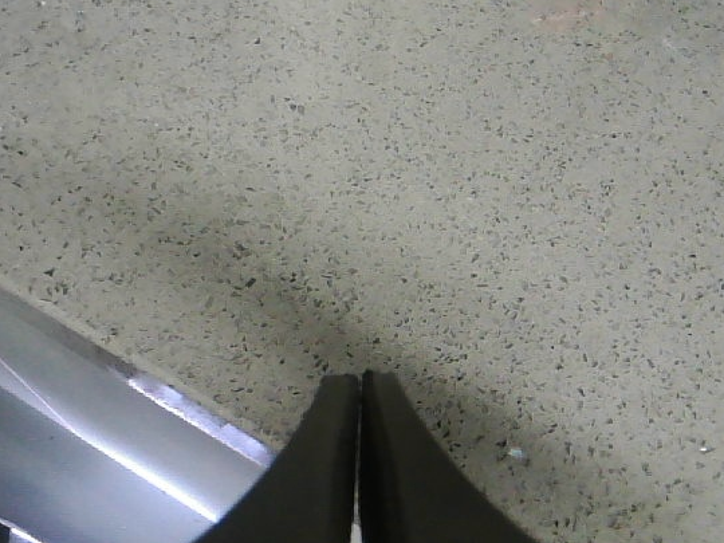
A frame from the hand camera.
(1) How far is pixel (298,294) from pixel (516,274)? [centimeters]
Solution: 7.8 centimeters
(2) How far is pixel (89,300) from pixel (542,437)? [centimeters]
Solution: 15.1 centimeters
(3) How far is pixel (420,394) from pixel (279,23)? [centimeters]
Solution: 17.3 centimeters
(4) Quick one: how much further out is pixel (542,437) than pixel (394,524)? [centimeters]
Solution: 14.0 centimeters
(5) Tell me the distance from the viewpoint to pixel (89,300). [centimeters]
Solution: 21.4 centimeters
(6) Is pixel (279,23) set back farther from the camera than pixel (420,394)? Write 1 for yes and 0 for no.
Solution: 1
